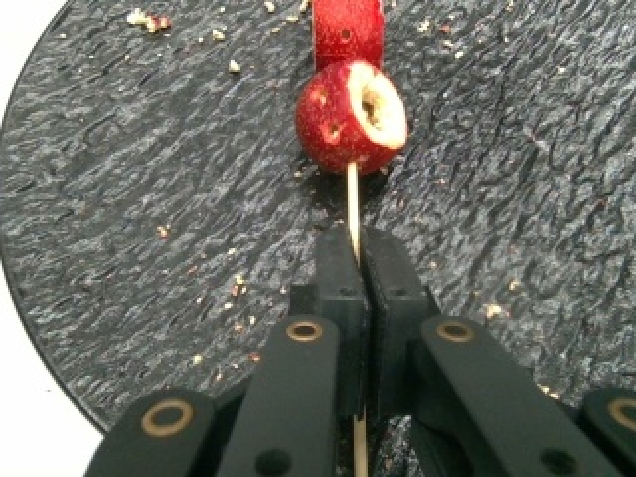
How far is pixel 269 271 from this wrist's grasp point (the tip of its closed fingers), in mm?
21

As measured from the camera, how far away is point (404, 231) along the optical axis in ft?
0.403

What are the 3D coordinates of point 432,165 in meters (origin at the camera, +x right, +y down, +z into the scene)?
(0.035, -0.022, 0.132)

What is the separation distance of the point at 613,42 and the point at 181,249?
151mm

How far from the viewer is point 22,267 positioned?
0.101 m

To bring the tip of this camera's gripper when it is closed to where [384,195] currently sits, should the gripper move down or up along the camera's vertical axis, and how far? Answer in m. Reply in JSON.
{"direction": "up", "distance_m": 0.020}

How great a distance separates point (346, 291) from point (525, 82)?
107mm

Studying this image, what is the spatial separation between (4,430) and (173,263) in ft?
0.198

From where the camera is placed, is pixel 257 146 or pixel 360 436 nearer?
pixel 360 436

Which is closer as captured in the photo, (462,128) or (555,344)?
(555,344)

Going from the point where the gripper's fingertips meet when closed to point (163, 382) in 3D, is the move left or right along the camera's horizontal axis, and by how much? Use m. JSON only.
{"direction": "left", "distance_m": 0.042}

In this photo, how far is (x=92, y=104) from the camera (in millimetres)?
124

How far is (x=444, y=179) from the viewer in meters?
0.130

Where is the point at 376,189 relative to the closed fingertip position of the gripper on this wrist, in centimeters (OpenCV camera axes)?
(1.0, -2.2, 1.4)

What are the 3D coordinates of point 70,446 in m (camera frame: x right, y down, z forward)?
(-0.063, 0.053, 0.107)

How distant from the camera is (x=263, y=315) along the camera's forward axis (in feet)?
0.358

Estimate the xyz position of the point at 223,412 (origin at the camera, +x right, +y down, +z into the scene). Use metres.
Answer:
(-0.014, 0.026, 0.064)

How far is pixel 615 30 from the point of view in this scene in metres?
0.142

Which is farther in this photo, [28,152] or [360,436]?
[28,152]

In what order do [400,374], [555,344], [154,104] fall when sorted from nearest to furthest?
[400,374], [555,344], [154,104]

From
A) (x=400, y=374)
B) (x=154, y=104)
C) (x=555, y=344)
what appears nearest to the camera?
(x=400, y=374)

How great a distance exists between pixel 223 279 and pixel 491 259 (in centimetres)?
7.3

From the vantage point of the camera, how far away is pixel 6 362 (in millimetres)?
114

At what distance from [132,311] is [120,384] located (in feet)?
0.057

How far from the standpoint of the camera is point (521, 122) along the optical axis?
0.451 ft

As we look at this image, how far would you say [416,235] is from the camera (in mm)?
123

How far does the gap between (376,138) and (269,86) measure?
0.058 meters
